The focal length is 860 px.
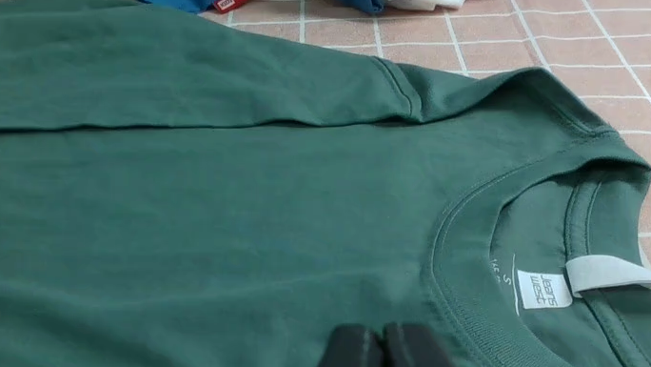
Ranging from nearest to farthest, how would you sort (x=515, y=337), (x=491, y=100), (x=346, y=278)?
1. (x=515, y=337)
2. (x=346, y=278)
3. (x=491, y=100)

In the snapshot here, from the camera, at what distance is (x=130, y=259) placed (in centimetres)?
37.4

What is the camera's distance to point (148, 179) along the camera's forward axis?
42.3 cm

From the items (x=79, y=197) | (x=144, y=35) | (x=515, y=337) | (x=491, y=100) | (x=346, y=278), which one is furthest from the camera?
(x=144, y=35)

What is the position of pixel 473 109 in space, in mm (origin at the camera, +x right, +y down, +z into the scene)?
(80, -40, 463)

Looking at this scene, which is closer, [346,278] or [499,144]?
[346,278]

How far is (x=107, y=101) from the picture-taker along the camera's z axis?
1.583 feet

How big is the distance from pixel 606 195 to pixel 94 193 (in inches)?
9.41

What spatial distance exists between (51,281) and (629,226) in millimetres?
247

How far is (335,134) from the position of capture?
1.479 ft

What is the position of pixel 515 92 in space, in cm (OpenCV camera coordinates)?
(10.1, -4.8, 45.7)

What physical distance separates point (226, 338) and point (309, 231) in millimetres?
72

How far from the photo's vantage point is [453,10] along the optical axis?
1.884ft

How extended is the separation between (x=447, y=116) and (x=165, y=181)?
0.499 feet

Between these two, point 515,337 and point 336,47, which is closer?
point 515,337

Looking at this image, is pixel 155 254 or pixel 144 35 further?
pixel 144 35

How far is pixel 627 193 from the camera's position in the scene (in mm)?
391

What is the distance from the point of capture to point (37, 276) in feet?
1.207

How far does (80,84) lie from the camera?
1.640 feet

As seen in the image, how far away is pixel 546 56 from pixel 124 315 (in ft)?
0.983

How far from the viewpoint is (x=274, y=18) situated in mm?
574

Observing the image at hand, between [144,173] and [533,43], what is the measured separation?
0.832 ft

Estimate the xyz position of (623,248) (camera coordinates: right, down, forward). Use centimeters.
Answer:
(12.6, 2.7, 36.2)
